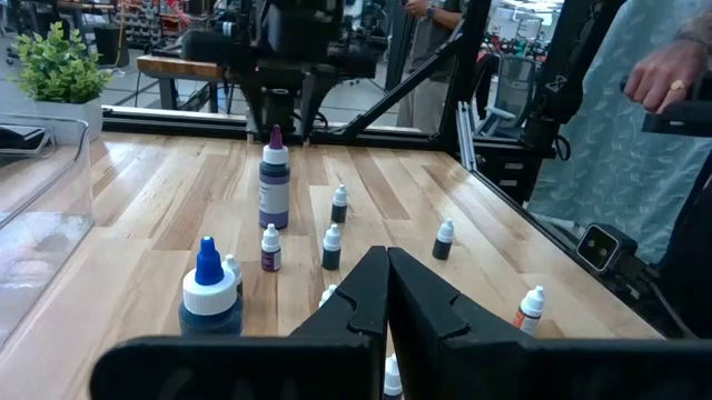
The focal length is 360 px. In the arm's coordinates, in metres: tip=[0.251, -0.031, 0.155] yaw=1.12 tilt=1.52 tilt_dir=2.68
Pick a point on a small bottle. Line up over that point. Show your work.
Small bottle: at (446, 232)
Going straight down, the gripper lands: below the picture
Error right in the picture: about 0.101 m
Error up in the picture: about 0.267 m
Picture right, in the arm's axes = (cos(yaw), sin(yaw)) = (cos(1.12), sin(1.12)) = (0.436, 0.900)
Picture up, in the arm's axes = (-sin(yaw), cos(yaw)) = (-0.900, 0.436)
Move = error right * picture right + error up * picture up = 0.101 * (0.436, 0.900) + 0.267 * (-0.900, 0.436) = (-0.196, 0.207) m
New position = tip + move = (0.251, -0.031) + (-0.196, 0.207) = (0.055, 0.176) m
Length of the move = sqrt((-0.196)^2 + 0.207^2) = 0.285 m
Lined up before moving (within 0.02 m)? 0.285 >= 0.02, so no
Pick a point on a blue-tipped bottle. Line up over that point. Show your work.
Blue-tipped bottle: at (211, 310)
Going straight down, the gripper lands: below the picture
Error right in the picture: about -0.082 m
Error up in the picture: about 0.061 m
Picture right, in the arm's axes = (cos(yaw), sin(yaw)) = (cos(1.12), sin(1.12)) = (0.436, 0.900)
Picture up, in the arm's axes = (-sin(yaw), cos(yaw)) = (-0.900, 0.436)
Move = error right * picture right + error up * picture up = -0.082 * (0.436, 0.900) + 0.061 * (-0.900, 0.436) = (-0.091, -0.047) m
New position = tip + move = (0.251, -0.031) + (-0.091, -0.047) = (0.160, -0.078) m
Length of the move = sqrt((-0.091)^2 + (-0.047)^2) = 0.102 m
Lined up before moving (within 0.02 m)? 0.102 >= 0.02, so no
